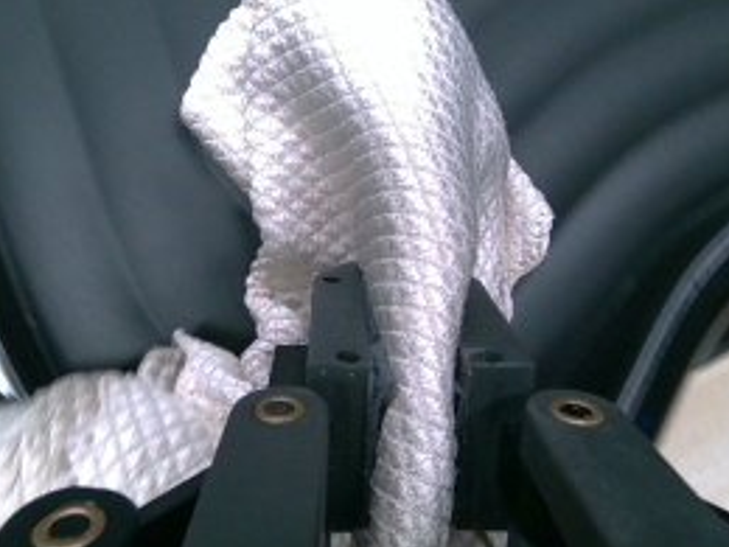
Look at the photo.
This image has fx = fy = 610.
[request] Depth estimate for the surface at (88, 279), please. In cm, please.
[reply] 22.4
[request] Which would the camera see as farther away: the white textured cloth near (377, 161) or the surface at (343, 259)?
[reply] surface at (343, 259)
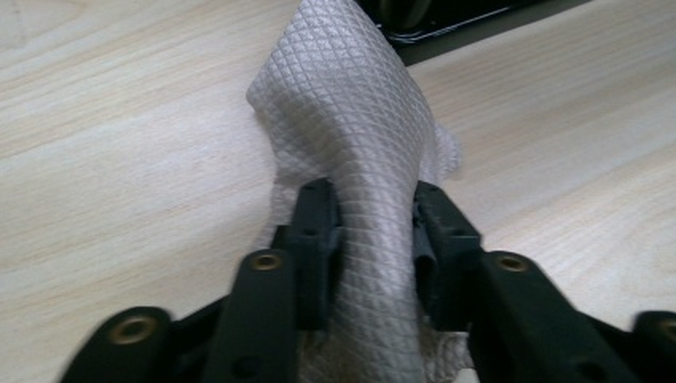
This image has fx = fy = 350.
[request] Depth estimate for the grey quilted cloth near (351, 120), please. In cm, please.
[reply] 8.9
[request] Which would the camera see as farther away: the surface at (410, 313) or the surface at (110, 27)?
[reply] surface at (110, 27)
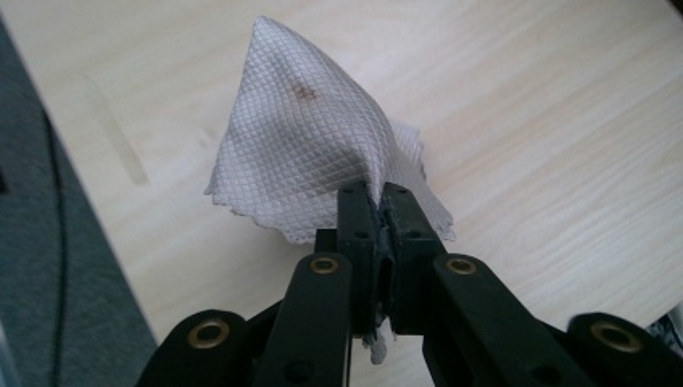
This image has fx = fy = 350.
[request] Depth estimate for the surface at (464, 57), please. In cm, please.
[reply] 23.2
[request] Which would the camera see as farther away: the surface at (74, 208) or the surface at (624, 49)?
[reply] surface at (74, 208)
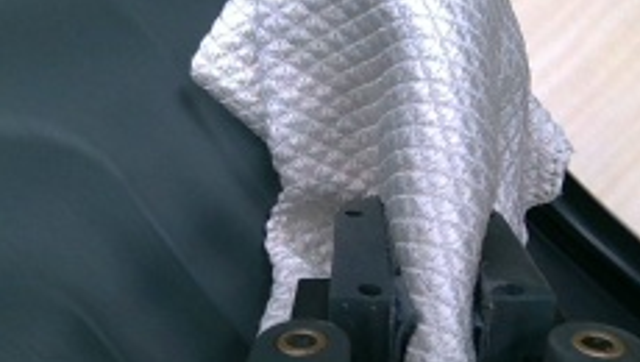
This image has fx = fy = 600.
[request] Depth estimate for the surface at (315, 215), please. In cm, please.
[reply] 15.3
